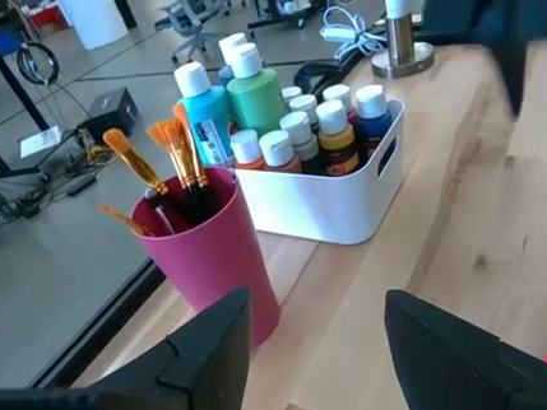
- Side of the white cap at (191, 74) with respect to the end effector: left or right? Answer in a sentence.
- That's left.
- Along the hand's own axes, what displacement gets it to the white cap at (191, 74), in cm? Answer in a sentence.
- Move 8.7 cm to the left, 6.3 cm up and 27.8 cm forward.
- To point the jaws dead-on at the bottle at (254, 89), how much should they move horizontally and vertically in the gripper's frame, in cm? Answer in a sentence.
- To center the bottle at (254, 89) on the tool axis, the gripper moves 3.4 cm to the left and 5.0 cm up.
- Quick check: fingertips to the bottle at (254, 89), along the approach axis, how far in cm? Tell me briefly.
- Around 27.0 cm forward.
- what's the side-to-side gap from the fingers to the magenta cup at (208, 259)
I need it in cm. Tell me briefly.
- 5.6 cm to the left, more or less.
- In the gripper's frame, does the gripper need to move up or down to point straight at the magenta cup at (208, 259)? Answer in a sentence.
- It's down.
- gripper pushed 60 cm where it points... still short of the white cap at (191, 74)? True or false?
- False.
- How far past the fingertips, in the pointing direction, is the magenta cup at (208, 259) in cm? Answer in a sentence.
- I'd say 13.9 cm.
